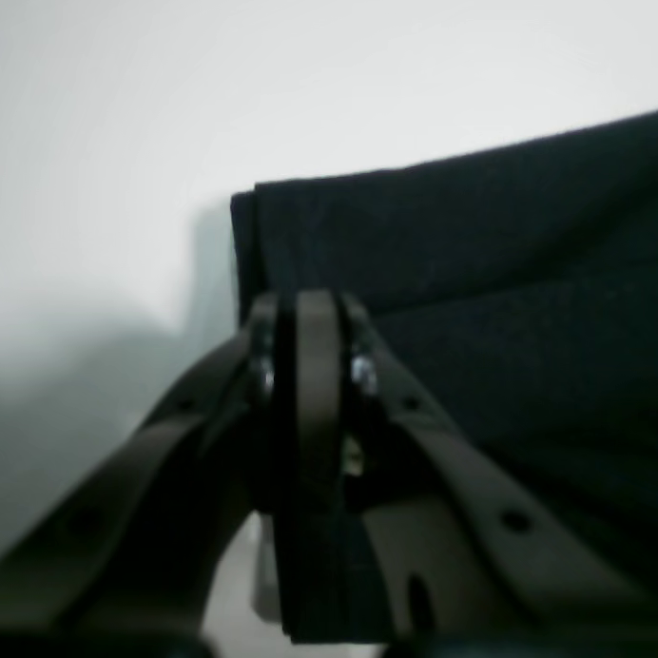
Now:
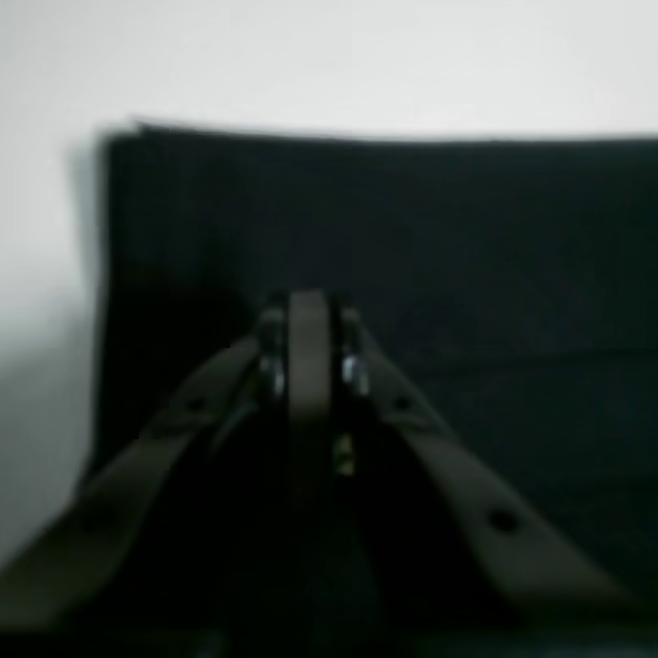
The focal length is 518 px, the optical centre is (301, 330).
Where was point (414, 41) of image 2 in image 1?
[465, 71]
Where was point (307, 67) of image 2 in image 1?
[375, 114]
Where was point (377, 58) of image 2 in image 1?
[434, 93]
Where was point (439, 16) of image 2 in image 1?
[485, 44]
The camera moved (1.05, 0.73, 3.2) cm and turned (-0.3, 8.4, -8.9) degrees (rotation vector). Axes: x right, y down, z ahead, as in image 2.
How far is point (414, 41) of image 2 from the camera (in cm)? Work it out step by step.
In image 1: (465, 71)
Lens distortion: small
With the camera's turn undone = (465, 71) rotated by (0.3, -8.4, 8.9) degrees = (421, 100)
Disparity in y = 100 - 41 = 59 px
Pixels from centre = 100 - 330 = -230 px
Depth = (focal length × move down - pixels from centre × move ahead) / disparity = (518 × 0.73 - (-230) × 3.2) / 59 = (378.14 - (-736)) / 59 = 1114.14 / 59 = 18.9 cm
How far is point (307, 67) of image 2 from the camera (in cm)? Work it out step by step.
In image 1: (375, 114)
Lens distortion: small
With the camera's turn undone = (375, 114) rotated by (0.3, -8.4, 8.9) degrees = (331, 122)
Disparity in y = 122 - 67 = 55 px
Pixels from centre = 122 - 330 = -208 px
Depth = (focal length × move down - pixels from centre × move ahead) / disparity = (518 × 0.73 - (-208) × 3.2) / 55 = (378.14 - (-665.6)) / 55 = 1043.74 / 55 = 19.0 cm
